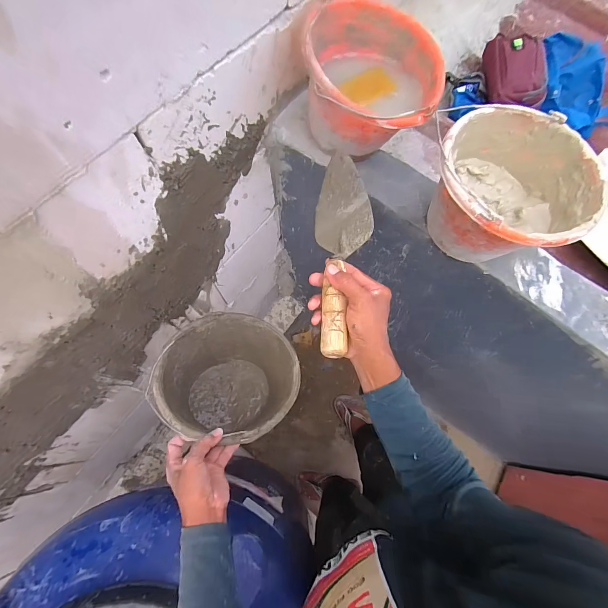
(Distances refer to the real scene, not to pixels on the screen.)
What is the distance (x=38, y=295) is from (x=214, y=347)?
0.317m

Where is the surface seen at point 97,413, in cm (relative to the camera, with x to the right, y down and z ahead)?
(-46.2, 24.4, 68.6)

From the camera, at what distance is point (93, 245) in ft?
1.427

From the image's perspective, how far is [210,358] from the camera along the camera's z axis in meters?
0.679

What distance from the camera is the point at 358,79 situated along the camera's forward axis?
0.551 meters

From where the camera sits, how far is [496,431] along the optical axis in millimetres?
1060

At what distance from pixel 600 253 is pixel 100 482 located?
1394 mm

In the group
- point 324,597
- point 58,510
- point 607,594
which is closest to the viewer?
point 607,594

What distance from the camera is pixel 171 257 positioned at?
1.932 feet

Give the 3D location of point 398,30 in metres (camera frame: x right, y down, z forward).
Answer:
(0.162, -0.468, 0.524)

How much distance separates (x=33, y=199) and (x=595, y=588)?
1.844 feet

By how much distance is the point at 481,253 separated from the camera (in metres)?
0.518

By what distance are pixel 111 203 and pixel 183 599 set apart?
1.661ft

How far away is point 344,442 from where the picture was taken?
4.428 ft

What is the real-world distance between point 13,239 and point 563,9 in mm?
1541

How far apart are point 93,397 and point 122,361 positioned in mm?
90

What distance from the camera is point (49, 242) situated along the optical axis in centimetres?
38.4

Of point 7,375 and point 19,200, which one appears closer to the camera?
point 19,200

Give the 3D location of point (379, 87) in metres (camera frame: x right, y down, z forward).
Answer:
(0.135, -0.389, 0.550)

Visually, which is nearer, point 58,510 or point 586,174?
point 586,174

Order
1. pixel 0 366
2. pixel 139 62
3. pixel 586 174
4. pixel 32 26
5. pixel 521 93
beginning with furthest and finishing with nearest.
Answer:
pixel 521 93 > pixel 586 174 > pixel 0 366 > pixel 139 62 > pixel 32 26

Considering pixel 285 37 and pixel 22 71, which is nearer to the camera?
pixel 22 71

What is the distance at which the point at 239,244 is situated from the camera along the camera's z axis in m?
0.774
